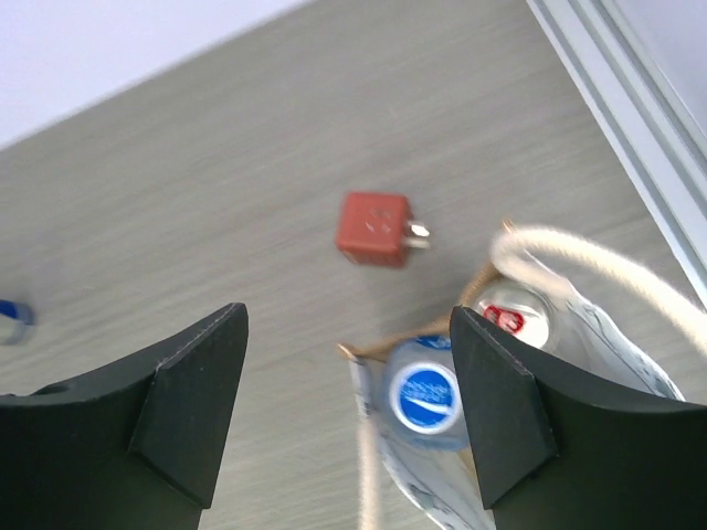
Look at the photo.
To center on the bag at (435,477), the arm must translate right.
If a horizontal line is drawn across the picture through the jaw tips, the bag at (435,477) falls below it.
